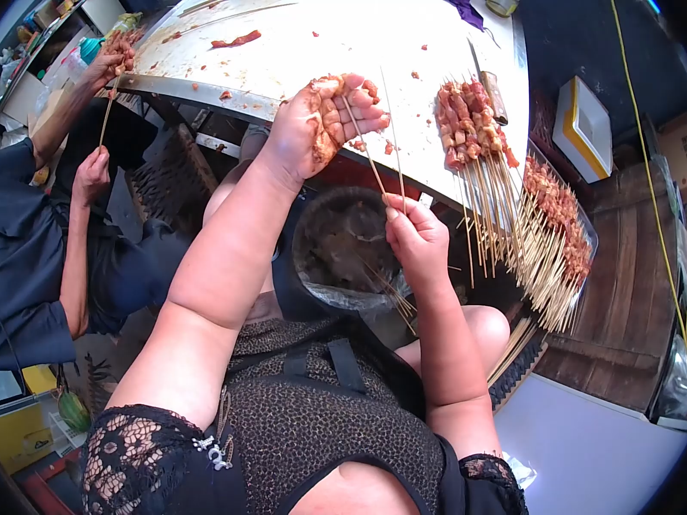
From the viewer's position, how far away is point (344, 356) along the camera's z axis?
1.192 feet

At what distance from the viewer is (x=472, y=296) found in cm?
90.9

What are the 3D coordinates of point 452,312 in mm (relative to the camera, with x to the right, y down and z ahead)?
(137, 70, 306)

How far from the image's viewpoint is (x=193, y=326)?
0.231 meters

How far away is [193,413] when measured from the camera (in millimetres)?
154

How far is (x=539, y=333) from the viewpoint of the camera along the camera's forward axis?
0.618 metres

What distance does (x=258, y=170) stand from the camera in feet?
0.806

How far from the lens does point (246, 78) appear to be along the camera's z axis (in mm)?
323

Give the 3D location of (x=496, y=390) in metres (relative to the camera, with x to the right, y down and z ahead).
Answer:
(0.432, 0.375, 0.583)

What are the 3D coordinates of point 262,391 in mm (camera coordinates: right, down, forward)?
(-76, 130, 222)

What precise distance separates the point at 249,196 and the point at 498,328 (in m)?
0.415

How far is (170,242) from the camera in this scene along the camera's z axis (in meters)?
0.340

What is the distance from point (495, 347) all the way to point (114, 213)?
4.103ft

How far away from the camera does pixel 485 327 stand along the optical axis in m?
0.377
